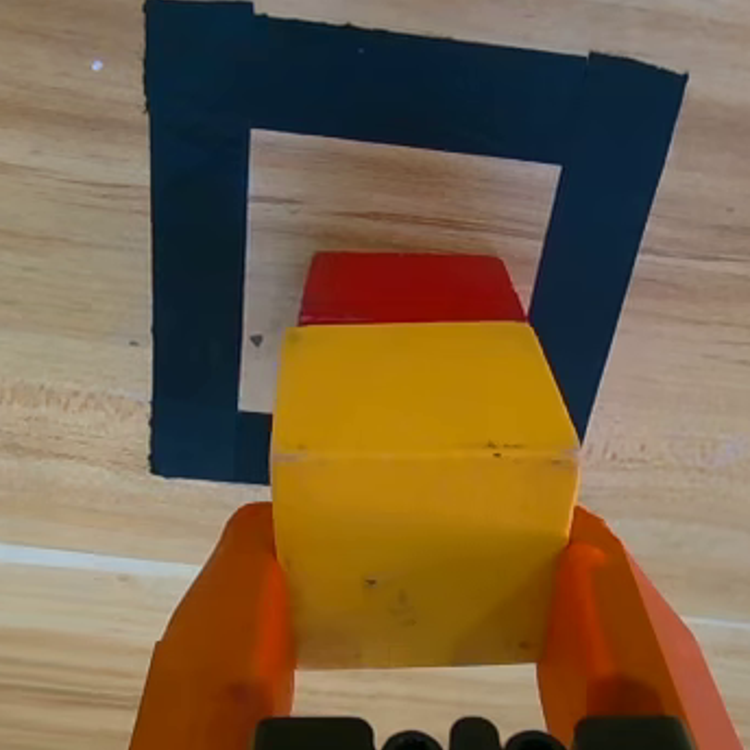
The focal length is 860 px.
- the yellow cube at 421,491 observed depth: 11.8 cm
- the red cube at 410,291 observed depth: 16.0 cm
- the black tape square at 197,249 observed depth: 18.0 cm
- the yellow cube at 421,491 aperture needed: 4.2 cm
